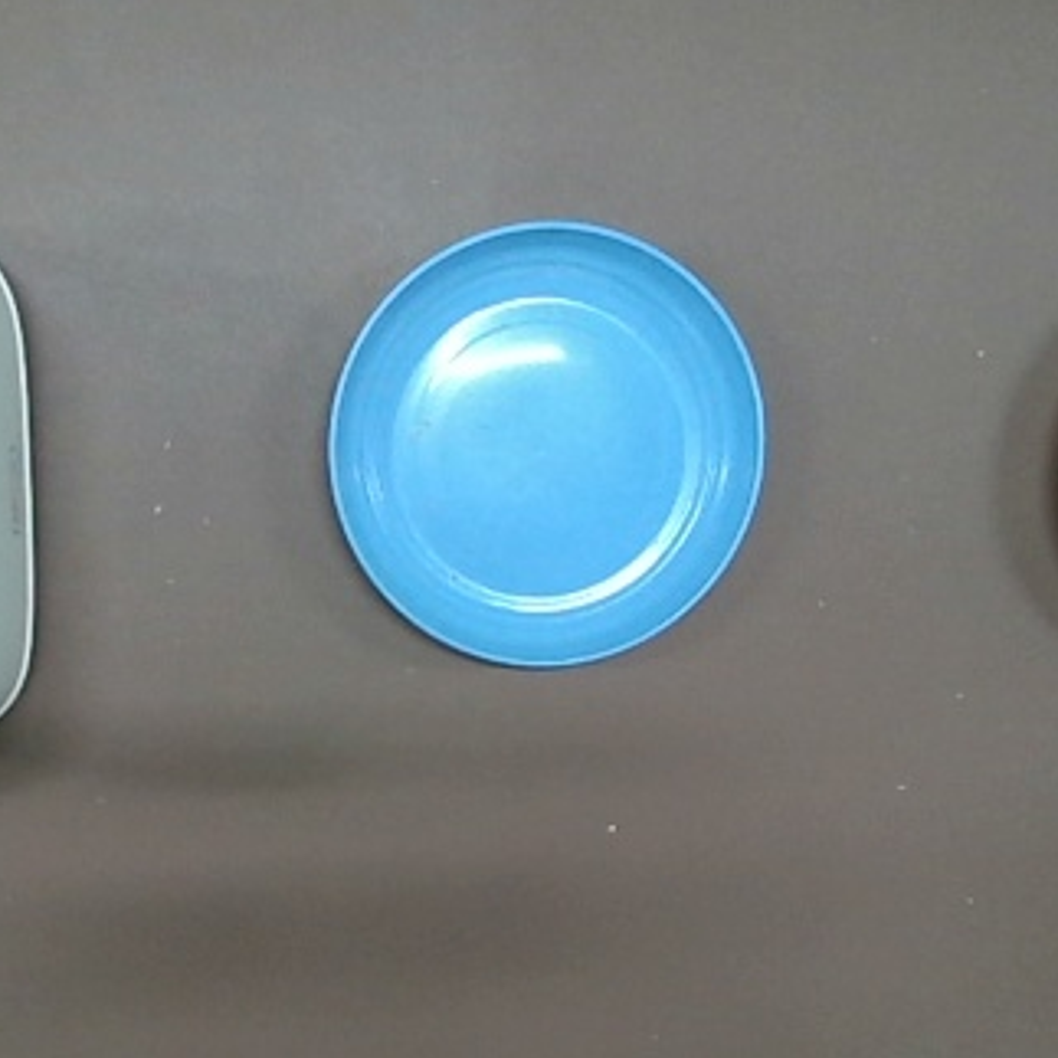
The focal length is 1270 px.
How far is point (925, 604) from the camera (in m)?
0.62
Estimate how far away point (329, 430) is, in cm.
59.1
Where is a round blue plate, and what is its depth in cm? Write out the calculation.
Location: (551, 420)
Opposite edges: (547, 224), (547, 666)
Size in the image = 666 - 224 = 442 px
True size ≈ 19.9 cm
Depth = focal length * true size / size in the image = 1270 * 19.9 / 442 = 57.2 cm
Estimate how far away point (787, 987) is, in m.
0.65
